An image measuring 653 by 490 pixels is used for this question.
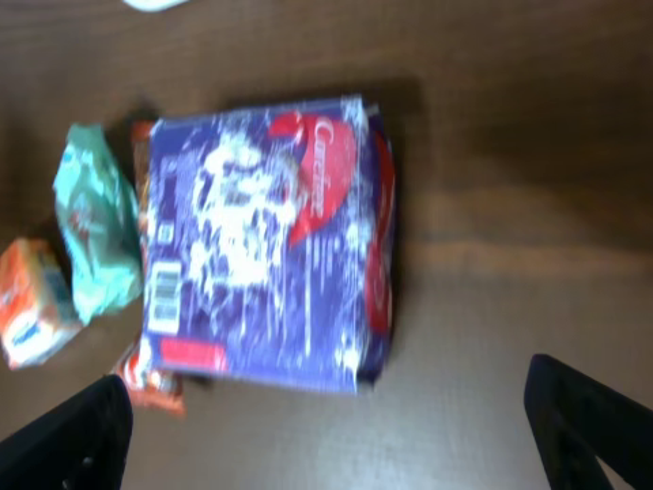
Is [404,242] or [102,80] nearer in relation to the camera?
[404,242]

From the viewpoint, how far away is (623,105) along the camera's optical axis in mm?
199

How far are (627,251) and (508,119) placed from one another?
3.13 inches

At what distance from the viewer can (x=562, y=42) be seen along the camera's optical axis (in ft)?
0.687

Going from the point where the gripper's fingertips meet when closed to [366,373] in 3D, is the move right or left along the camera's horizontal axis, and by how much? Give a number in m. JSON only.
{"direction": "right", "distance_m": 0.020}

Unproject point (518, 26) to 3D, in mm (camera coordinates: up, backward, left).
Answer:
(107, -217, -94)

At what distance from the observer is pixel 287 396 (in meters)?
0.244

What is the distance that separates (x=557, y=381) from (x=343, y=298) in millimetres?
102

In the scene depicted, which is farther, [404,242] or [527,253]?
[404,242]

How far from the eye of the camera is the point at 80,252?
0.816 feet

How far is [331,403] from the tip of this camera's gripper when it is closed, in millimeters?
149

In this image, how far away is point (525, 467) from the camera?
20.1 cm

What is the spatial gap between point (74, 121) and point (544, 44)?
31.1cm

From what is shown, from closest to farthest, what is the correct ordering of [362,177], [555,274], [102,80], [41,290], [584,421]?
[584,421]
[362,177]
[555,274]
[41,290]
[102,80]

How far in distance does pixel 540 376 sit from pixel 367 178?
4.33 inches

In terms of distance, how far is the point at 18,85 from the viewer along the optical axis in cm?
34.6

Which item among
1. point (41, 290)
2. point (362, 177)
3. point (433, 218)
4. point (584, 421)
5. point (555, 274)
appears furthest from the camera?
point (41, 290)

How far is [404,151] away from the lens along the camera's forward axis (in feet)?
0.760

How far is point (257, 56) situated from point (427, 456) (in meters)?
0.242

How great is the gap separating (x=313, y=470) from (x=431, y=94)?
207mm

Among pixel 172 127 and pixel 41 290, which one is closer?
pixel 172 127

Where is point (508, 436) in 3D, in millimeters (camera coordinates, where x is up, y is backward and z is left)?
(-88, -204, -83)

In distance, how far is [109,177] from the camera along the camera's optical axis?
265 millimetres

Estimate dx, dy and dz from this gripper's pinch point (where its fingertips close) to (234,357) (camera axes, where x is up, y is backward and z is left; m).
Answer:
(-0.015, -0.099, 0.038)

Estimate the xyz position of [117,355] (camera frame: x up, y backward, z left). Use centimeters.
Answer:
(-7.4, -28.9, 13.9)

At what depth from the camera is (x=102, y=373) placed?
0.958 feet

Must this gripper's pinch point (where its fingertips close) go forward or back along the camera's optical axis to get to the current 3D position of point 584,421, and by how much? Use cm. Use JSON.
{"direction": "back", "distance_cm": 2.0}
